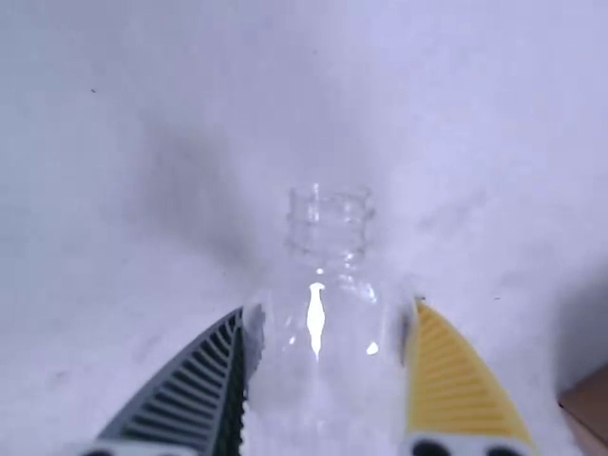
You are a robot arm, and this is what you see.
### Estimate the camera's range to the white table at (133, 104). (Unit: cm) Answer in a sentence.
The z-distance from the camera to the white table at (133, 104) is 12.6 centimetres.

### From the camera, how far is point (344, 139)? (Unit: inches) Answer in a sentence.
The estimated depth of point (344, 139) from the camera is 5.5 inches.

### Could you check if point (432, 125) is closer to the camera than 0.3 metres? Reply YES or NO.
YES

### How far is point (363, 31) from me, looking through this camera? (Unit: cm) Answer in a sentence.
The depth of point (363, 31) is 13.3 centimetres.

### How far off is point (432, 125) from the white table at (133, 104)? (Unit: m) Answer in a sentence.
The estimated distance from point (432, 125) to the white table at (133, 104) is 0.095 metres.

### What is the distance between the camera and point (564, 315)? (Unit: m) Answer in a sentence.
Measured from the camera, point (564, 315) is 0.170 metres away.

